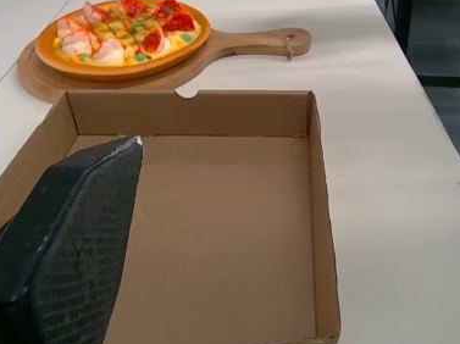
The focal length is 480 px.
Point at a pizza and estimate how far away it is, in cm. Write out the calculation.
Position in the image: (129, 29)
Edge pixels: (56, 36), (197, 24)
Size in the image = √((197 - 56)² + (36 - 24)²) = 142 px
Physical size ≈ 13.8 cm
Distance = focal length · physical size / size in the image = 480 · 13.8 / 142 = 46.6 cm
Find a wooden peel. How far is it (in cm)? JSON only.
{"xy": [45, 82], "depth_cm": 45.4}
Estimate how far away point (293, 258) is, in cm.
28.9
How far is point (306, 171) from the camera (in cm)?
34.8
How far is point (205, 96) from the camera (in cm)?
36.0
